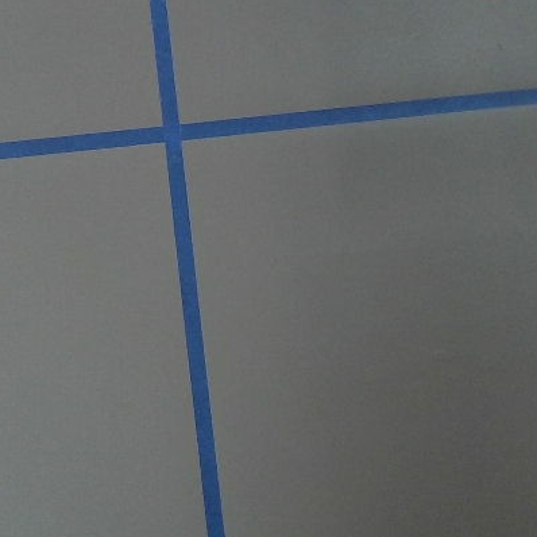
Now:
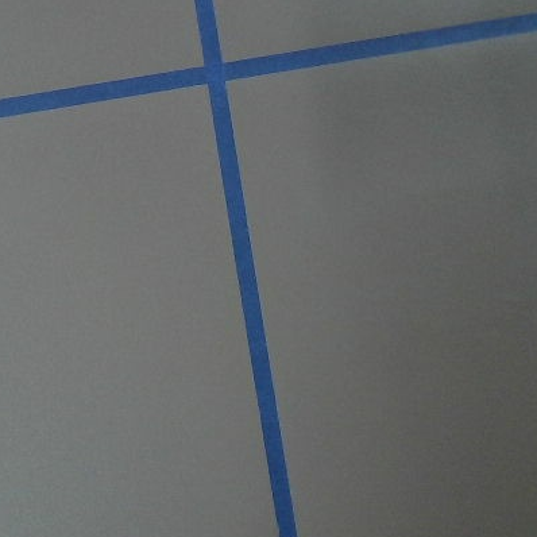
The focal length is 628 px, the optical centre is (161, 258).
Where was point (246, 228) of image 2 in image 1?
[194, 276]
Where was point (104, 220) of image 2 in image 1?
[63, 261]
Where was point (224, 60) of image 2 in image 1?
[181, 122]
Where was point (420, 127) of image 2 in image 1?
[356, 192]
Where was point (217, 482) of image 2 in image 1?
[156, 514]
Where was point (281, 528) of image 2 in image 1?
out of view
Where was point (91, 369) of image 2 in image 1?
[42, 400]
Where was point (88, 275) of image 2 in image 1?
[45, 312]
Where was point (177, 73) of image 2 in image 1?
[138, 131]
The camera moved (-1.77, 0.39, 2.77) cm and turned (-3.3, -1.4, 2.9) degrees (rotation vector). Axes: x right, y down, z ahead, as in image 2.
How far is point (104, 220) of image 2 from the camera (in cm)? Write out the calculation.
Same point in image 1: (63, 261)
Lens distortion: small
Corrected for the turn = (63, 261) rotated by (3.3, 1.4, -2.9) degrees = (78, 229)
Disparity in x = 78 − 104 = -26 px
Pixels from centre = 78 − 161 = -83 px
Depth = (focal length × move right − pixels from centre × move ahead) ÷ disparity = (628 × (-1.77) − (-83) × 2.77) ÷ (-26) = (-1111.56 − (-229.91)) ÷ (-26) = -881.65 ÷ (-26) = 33.9 cm
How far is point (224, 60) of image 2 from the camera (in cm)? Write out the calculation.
Same point in image 1: (181, 122)
Lens distortion: small
Corrected for the turn = (181, 122) rotated by (3.3, 1.4, -2.9) degrees = (189, 82)
Disparity in x = 189 − 224 = -35 px
Pixels from centre = 189 − 161 = 28 px
Depth = (focal length × move right − pixels from centre × move ahead) ÷ disparity = (628 × (-1.77) − 28 × 2.77) ÷ (-35) = (-1111.56 − 77.56) ÷ (-35) = -1189.12 ÷ (-35) = 34.0 cm
